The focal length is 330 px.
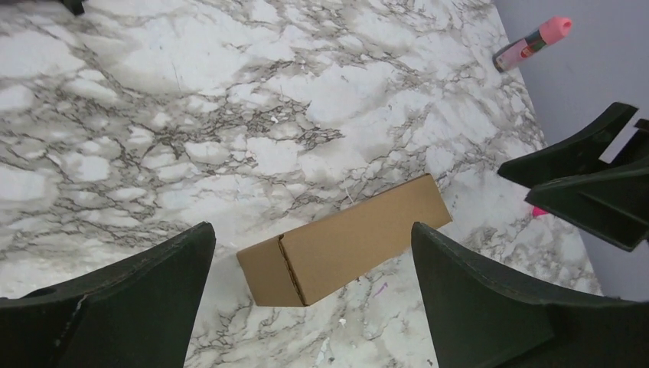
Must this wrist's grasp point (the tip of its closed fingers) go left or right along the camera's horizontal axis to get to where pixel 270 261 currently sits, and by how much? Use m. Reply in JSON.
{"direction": "left", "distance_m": 0.034}

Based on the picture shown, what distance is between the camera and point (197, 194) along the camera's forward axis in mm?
293

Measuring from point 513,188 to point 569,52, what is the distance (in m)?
0.347

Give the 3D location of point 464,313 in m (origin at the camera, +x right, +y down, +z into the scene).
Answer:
(0.039, 0.036, 0.094)

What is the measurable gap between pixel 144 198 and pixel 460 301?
25.8cm

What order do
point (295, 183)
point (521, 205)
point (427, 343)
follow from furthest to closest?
point (521, 205), point (427, 343), point (295, 183)

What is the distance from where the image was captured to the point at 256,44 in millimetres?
371

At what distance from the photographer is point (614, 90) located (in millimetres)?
636

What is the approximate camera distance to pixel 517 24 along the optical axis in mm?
759

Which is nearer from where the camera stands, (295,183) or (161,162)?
(161,162)

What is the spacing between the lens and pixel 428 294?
0.412ft

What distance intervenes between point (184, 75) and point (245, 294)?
213 mm

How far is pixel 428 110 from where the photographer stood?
51.4cm

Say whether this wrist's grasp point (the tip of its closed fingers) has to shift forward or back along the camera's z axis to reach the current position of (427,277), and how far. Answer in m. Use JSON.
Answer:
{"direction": "back", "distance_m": 0.022}

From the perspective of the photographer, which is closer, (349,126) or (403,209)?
(403,209)

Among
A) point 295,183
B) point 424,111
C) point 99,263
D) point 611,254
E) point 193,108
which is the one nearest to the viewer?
point 99,263

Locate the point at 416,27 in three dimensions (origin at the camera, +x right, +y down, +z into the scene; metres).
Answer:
(0.151, -0.270, 0.559)

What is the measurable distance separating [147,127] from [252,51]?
14.6 cm

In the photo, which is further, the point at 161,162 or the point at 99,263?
the point at 161,162

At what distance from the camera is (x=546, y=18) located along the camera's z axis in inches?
28.05

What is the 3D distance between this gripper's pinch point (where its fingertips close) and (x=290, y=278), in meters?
0.088

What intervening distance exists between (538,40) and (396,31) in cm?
29.5

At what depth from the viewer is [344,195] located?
1.252 feet

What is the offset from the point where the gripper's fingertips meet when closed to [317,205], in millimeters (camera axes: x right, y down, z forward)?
(-4, 1, 209)

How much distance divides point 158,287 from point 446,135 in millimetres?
498

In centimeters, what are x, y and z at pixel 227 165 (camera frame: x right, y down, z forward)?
(-9.5, -2.2, 31.6)

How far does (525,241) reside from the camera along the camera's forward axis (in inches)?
22.23
